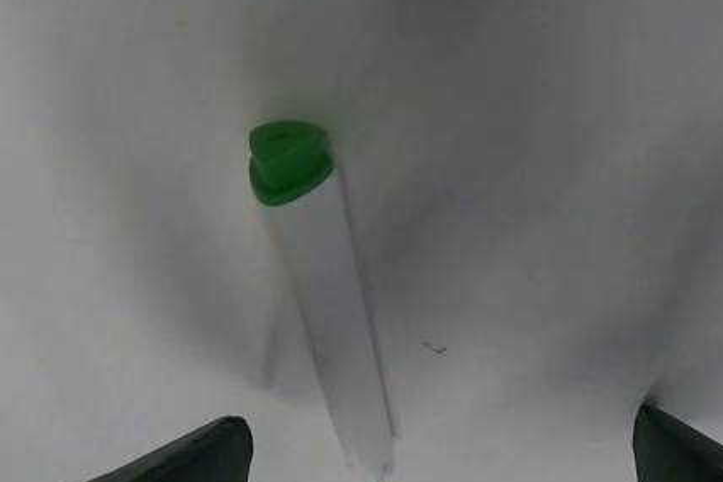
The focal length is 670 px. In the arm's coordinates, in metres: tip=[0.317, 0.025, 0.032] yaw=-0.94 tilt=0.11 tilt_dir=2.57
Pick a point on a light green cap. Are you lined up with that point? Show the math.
Light green cap: at (292, 162)
Where the gripper would land: (442, 401)
Gap right in the picture ≈ -0.019 m
Gap up in the picture ≈ 0.067 m
Picture right, in the arm's axes = (cos(yaw), sin(yaw)) = (cos(-0.94), sin(-0.94)) = (0.590, -0.808)
Picture up, in the arm's axes = (-sin(yaw), cos(yaw)) = (0.808, 0.590)
Move = gap right × picture right + gap up × picture up = -0.019 × (0.590, -0.808) + 0.067 × (0.808, 0.590) = (0.043, 0.055) m
Goal = tip + move = (0.317, 0.025) + (0.043, 0.055) = (0.360, 0.080) m
Distance to move = √(0.043² + 0.055²) = 0.070 m
Lined up (within 0.02 m)? 0.070 ≥ 0.02, so no
